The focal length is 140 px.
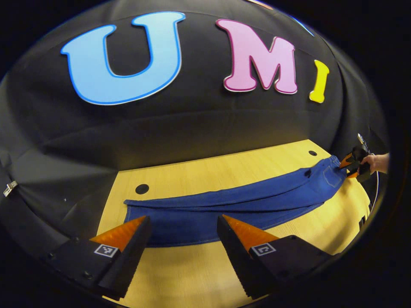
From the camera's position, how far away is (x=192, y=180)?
0.485 metres

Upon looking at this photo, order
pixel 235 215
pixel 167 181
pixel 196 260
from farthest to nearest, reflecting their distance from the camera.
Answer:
pixel 167 181 > pixel 235 215 > pixel 196 260

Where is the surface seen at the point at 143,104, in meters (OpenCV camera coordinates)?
(-0.158, -0.151, 0.313)

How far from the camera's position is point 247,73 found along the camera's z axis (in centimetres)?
31.3

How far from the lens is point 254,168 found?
519mm

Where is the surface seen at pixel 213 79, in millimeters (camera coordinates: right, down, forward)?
(28, -221, 311)

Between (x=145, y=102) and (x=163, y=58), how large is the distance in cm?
14.1

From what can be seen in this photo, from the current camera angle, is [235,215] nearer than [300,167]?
Yes

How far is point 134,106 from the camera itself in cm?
30.7

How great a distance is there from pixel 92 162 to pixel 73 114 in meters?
0.243

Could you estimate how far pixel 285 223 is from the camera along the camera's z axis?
0.999 ft

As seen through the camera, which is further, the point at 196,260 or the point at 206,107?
the point at 206,107

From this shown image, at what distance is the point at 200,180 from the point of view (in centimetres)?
48.3

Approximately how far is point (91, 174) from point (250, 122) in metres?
0.687

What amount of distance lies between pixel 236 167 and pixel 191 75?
1.310 ft

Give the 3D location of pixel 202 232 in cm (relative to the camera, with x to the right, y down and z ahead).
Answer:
(0.3, 23.6, 30.7)

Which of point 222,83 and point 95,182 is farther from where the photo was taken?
point 95,182

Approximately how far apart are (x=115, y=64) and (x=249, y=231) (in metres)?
0.414

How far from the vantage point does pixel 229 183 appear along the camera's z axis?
463 mm

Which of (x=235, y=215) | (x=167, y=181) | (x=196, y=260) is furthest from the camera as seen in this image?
(x=167, y=181)

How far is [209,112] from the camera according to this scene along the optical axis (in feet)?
1.295

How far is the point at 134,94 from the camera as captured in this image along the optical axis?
27.8 centimetres

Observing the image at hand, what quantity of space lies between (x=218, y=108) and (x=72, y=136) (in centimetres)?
48.7
